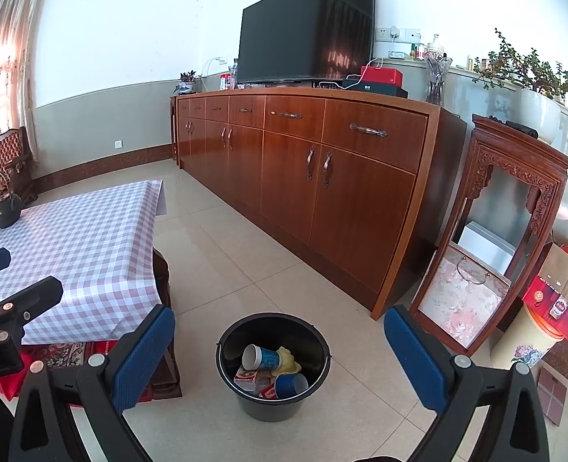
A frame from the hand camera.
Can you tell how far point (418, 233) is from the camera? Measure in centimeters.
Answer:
75.8 cm
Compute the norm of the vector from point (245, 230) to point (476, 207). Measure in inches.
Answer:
46.7 in
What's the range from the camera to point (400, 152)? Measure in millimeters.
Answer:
652 mm
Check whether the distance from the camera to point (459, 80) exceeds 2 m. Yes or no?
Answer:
No
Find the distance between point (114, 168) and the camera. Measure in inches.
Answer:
92.9 in
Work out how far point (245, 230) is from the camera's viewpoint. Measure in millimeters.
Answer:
1410 mm
